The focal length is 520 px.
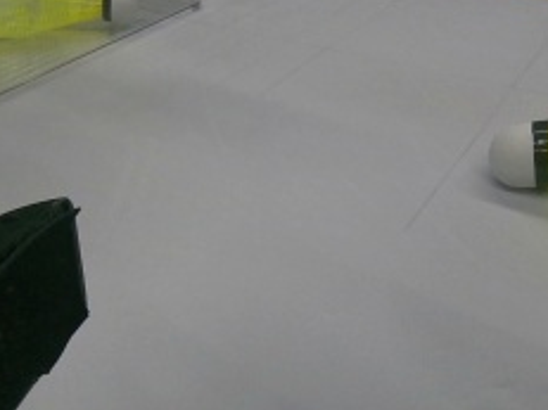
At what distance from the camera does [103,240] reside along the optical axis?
20.9 cm

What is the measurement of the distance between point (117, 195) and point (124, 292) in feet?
0.20

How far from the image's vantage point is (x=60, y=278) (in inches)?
3.27

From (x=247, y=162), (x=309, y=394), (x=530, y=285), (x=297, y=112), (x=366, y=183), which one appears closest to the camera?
(x=309, y=394)

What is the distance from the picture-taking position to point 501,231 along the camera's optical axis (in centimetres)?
19.2

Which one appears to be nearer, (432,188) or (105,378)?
(105,378)

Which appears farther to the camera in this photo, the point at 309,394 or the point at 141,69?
the point at 141,69

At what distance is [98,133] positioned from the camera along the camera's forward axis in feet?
0.90

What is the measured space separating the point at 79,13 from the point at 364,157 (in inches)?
8.82

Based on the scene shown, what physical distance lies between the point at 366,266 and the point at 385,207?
0.03 metres

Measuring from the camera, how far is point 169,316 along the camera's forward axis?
176mm

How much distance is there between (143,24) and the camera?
38.3 cm

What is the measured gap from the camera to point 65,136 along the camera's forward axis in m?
0.28

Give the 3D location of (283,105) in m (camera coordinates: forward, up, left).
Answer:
(0.281, 0.054, -0.005)

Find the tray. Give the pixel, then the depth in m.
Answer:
[24, 65], 0.322 m

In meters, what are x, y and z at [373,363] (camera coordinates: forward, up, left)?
(0.154, -0.048, -0.030)

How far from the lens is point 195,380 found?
156 millimetres

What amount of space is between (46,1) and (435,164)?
0.834 feet
